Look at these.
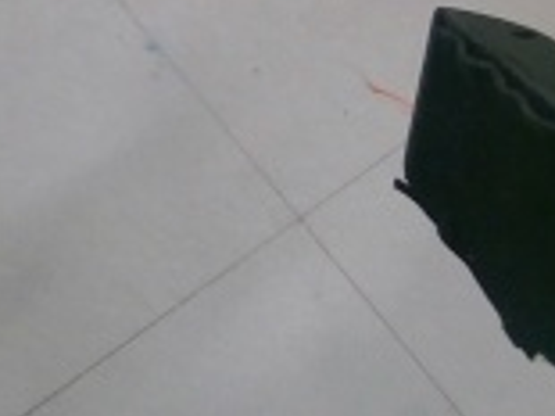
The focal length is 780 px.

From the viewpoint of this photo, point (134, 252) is 151mm away.
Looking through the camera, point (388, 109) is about 188mm away.
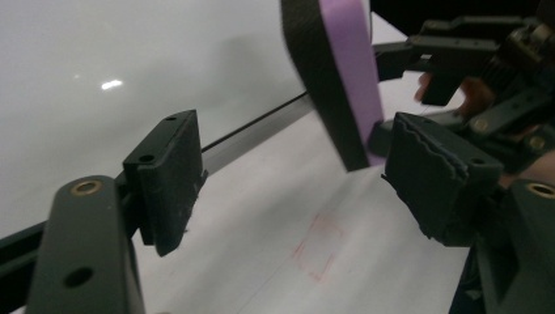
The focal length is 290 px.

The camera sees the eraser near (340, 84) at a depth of 118mm.
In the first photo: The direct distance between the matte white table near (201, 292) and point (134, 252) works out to 15mm.
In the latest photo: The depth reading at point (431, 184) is 81mm.
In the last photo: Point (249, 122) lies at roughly 211mm from the camera.
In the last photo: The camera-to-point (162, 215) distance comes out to 73mm.
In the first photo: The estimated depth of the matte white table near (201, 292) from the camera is 153mm.
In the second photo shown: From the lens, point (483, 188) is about 71mm away.
